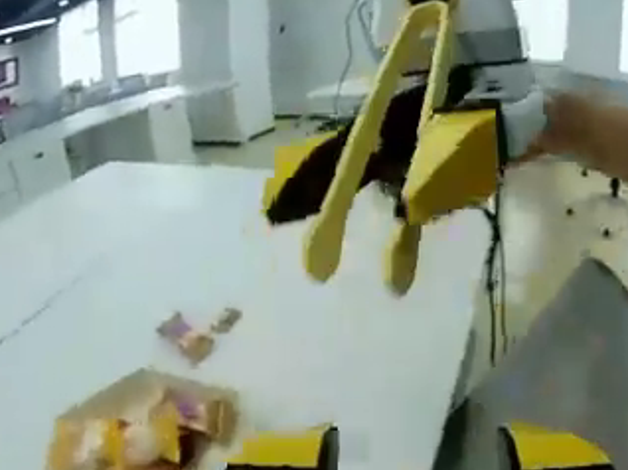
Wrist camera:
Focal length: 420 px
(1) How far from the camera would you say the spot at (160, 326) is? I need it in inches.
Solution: About 18.0 inches.
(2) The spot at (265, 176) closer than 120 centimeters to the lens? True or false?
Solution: True.
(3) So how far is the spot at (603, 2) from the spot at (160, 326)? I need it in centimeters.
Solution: About 454.1 centimeters.
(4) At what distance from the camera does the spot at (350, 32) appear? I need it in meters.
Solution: About 4.282 meters.
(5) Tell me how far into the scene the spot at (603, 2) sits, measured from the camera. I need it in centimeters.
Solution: About 292.6 centimeters.
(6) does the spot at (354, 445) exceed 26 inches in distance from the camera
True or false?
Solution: False.
